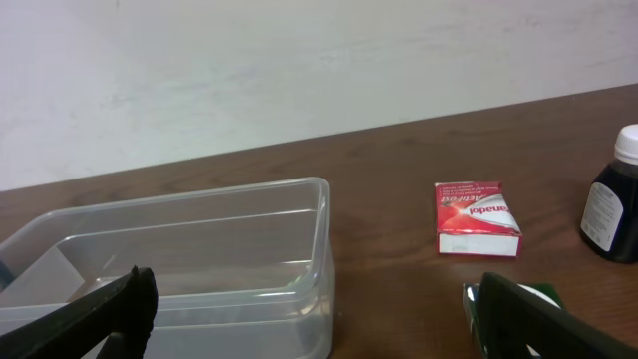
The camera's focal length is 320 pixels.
Input: Looking at the image, is the container at [231, 243] situated on the gripper's left or right?
(A) left
(B) right
Output: A
Input: Lateral shift needed to align the end effector with the red-and-white box at [477, 227]?
(A) 0.15 m to the right
(B) 0.15 m to the left
Output: A
Input: How far is the container at [231, 243] beyond where the jaws currently end, along the gripper axis?
(A) 0.03 m
(B) 0.05 m
(C) 0.20 m
(D) 0.10 m
Output: C
Input: Distance the end effector must still advance to come level with the red-and-white box at [477, 227]?
(A) 0.07 m
(B) 0.11 m
(C) 0.18 m
(D) 0.04 m
Output: C
